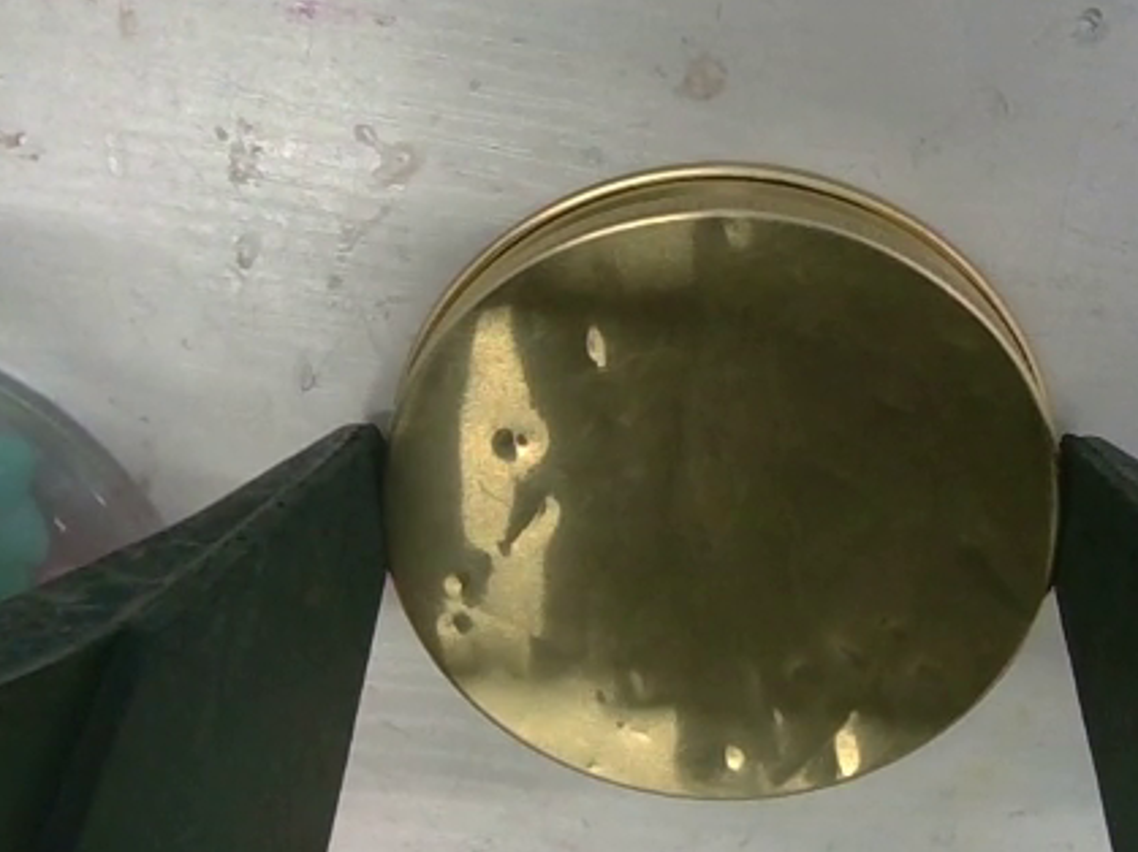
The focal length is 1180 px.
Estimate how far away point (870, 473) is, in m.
0.137
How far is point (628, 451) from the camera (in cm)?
13.6
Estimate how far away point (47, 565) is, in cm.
13.9
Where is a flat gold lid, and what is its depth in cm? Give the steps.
Position in the image: (721, 557)
Opposite edges: (389, 481), (1057, 481)
Apparent size = 1057 - 389 = 668 px
Actual size: about 7.9 cm
Distance from the camera = focal length * actual size / apparent size = 1180 * 7.9 / 668 = 14.0 cm
